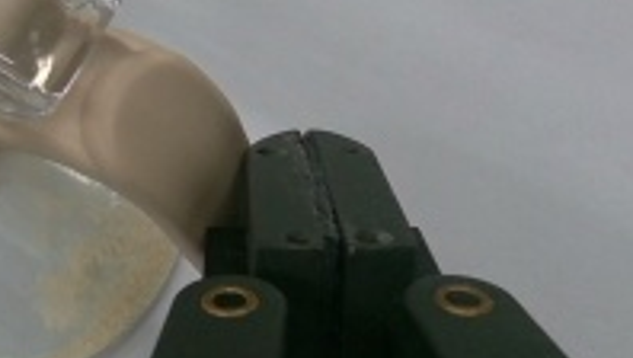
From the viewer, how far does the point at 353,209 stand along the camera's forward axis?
0.268 ft

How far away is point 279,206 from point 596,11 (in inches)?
5.30

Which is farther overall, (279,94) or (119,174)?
(279,94)

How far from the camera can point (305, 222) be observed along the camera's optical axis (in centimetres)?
7.8

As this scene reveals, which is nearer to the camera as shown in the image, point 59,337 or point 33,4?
point 33,4

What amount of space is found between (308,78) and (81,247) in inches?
2.81

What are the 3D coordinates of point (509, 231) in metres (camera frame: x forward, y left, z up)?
(0.158, -0.042, -0.011)

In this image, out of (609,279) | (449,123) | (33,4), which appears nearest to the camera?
(33,4)

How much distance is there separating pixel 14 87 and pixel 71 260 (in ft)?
0.329

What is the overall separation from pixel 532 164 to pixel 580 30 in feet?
0.134

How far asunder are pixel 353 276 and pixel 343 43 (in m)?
0.121

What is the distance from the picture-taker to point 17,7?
70 mm

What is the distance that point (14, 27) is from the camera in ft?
0.229

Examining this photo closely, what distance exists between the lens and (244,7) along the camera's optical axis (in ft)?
0.636

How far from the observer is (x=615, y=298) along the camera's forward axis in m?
0.149

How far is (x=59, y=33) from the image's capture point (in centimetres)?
7.3

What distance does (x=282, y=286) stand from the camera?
0.074m

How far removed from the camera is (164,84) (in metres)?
0.079

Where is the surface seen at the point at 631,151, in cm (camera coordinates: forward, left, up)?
(16.4, -7.0, 0.6)

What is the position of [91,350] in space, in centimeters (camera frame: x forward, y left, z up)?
(15.2, 5.0, -3.8)

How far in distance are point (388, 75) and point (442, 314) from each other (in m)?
0.117

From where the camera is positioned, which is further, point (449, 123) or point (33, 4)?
point (449, 123)

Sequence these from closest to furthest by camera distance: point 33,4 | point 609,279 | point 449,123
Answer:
point 33,4 < point 609,279 < point 449,123
